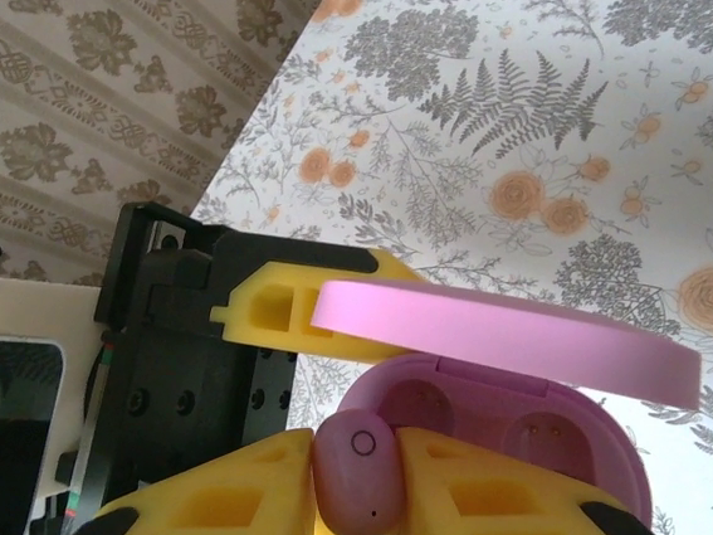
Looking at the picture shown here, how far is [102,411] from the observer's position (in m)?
0.116

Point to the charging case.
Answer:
(511, 447)

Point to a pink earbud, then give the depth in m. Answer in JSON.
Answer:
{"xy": [359, 456], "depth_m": 0.080}

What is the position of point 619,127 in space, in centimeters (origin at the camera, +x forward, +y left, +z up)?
(35.1, -18.9, 10.0)

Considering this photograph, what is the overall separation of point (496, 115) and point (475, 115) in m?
0.018

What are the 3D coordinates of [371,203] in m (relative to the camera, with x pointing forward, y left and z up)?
(0.453, -0.014, 0.059)

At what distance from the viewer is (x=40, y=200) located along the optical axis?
550mm

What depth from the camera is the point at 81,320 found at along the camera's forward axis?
12.3 centimetres

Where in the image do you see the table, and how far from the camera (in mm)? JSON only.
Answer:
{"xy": [548, 113], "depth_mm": 384}

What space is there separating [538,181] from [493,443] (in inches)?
12.44

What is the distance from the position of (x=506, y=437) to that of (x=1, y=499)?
0.092 metres

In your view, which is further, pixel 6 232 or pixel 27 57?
pixel 6 232

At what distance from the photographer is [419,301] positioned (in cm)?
6.6

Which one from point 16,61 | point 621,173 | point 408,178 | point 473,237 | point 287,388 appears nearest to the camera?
point 287,388

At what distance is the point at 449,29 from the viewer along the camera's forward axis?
46.6 cm

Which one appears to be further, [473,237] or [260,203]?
[260,203]

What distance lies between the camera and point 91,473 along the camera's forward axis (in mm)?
114

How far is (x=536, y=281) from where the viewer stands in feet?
1.151

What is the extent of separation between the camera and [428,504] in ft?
0.211

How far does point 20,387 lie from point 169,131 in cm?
59.0
